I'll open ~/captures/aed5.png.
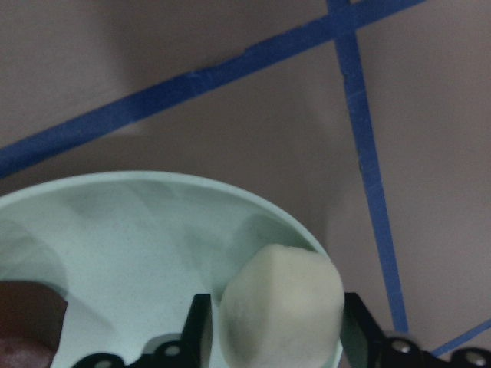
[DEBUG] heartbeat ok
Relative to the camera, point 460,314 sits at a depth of 24.6 cm.
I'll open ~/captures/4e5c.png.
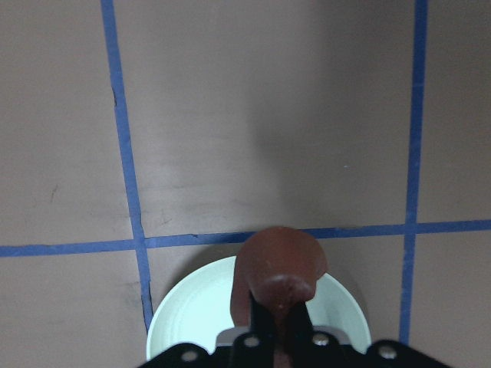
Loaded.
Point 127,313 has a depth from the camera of 33.6 cm.
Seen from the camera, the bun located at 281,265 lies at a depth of 15.1 cm.
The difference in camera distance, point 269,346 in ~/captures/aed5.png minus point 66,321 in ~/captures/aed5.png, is -3.1 cm.
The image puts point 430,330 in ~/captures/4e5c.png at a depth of 33.5 cm.
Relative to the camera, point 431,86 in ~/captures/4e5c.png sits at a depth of 28.4 cm.
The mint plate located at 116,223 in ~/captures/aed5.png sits 14.5 cm from the camera.
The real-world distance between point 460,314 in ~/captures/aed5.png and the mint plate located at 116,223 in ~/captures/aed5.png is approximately 23.8 cm.
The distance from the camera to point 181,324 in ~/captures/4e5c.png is 32.9 cm.
